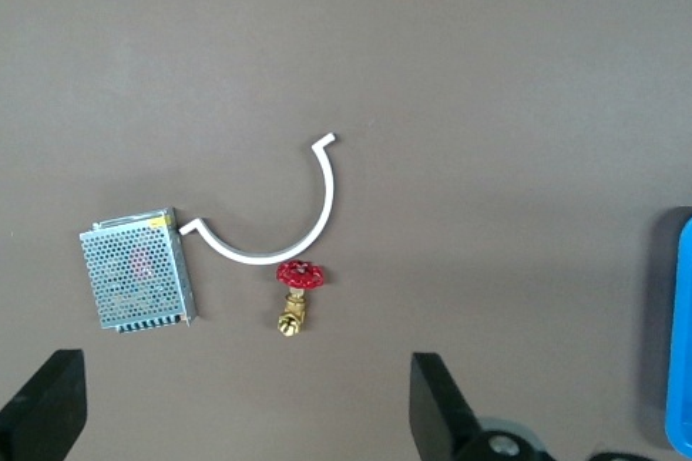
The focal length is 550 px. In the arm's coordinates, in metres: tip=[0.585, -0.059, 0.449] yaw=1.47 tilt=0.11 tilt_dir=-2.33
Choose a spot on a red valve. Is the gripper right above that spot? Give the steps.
Red valve: at (295, 273)
Where the gripper would land: (309, 220)
Offset right in the picture ≈ -0.014 m
Offset up in the picture ≈ -0.053 m
Picture right, in the arm's axes = (cos(yaw), sin(yaw)) = (cos(1.47), sin(1.47)) = (0.101, 0.995)
Picture up, in the arm's axes = (-sin(yaw), cos(yaw)) = (-0.995, 0.101)
Move = offset right * picture right + offset up * picture up = -0.014 * (0.101, 0.995) + (-0.053) * (-0.995, 0.101) = (0.051, -0.019) m
Target = tip + move = (0.585, -0.059) + (0.051, -0.019) = (0.636, -0.078) m
Distance to move = sqrt(0.051^2 + (-0.019)^2) = 0.054 m
Lined up (within 0.02 m)? 0.054 >= 0.02, so no
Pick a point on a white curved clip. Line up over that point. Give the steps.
White curved clip: at (254, 259)
Where the gripper would land: (309, 220)
Offset right in the picture ≈ -0.060 m
Offset up in the picture ≈ -0.040 m
Picture right, in the arm's axes = (cos(yaw), sin(yaw)) = (cos(1.47), sin(1.47)) = (0.101, 0.995)
Picture up, in the arm's axes = (-sin(yaw), cos(yaw)) = (-0.995, 0.101)
Move = offset right * picture right + offset up * picture up = -0.060 * (0.101, 0.995) + (-0.040) * (-0.995, 0.101) = (0.034, -0.064) m
Target = tip + move = (0.585, -0.059) + (0.034, -0.064) = (0.619, -0.123) m
Distance to move = sqrt(0.034^2 + (-0.064)^2) = 0.072 m
Lined up to begin with (within 0.02 m)? 0.072 >= 0.02, so no
